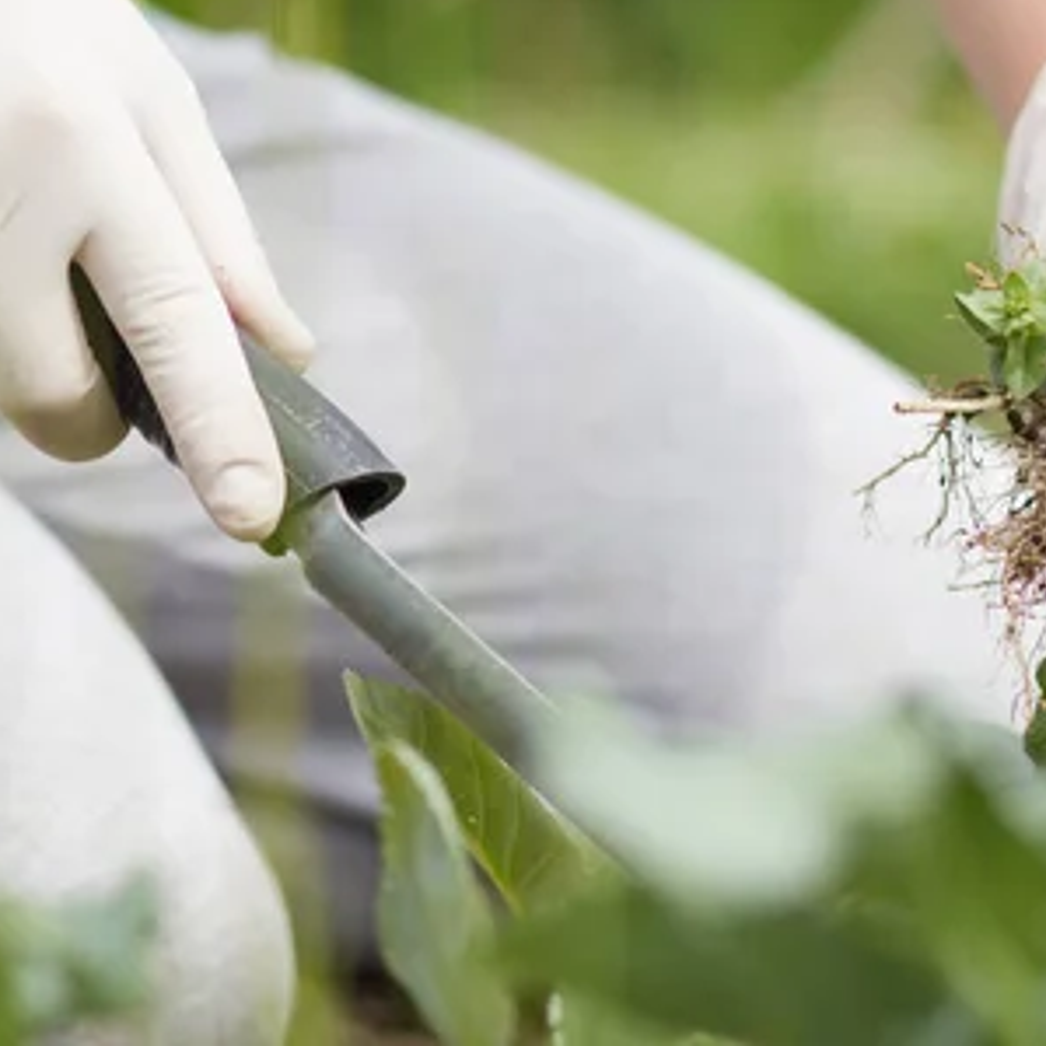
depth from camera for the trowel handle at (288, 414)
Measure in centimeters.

I'd say 86.8 centimeters.

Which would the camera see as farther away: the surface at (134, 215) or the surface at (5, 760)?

My answer is the surface at (5, 760).

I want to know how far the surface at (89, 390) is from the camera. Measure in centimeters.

About 90.3 centimeters from the camera.

